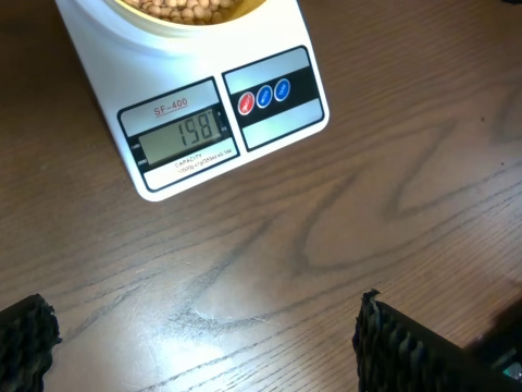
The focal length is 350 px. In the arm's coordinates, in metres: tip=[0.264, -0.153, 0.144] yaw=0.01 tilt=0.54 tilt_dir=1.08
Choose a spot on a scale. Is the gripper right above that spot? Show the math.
Scale: at (209, 90)
Spot straight below the gripper: (145, 248)
Offset right in the image ~ 0.038 m
Offset up in the image ~ 0.104 m
Image right, in the arm's axes = (cos(yaw), sin(yaw)) = (cos(0.01), sin(0.01)) = (1.000, 0.010)
Image up, in the arm's axes = (-sin(yaw), cos(yaw)) = (-0.010, 1.000)
Move = offset right * image right + offset up * image up = 0.038 * (1.000, 0.010) + 0.104 * (-0.010, 1.000) = (0.037, 0.104) m
Target = tip + move = (0.264, -0.153) + (0.037, 0.104) = (0.301, -0.049) m
Length of the move = sqrt(0.037**2 + 0.104**2) = 0.110 m
Lined up (within 0.02 m)? 0.110 >= 0.02, so no
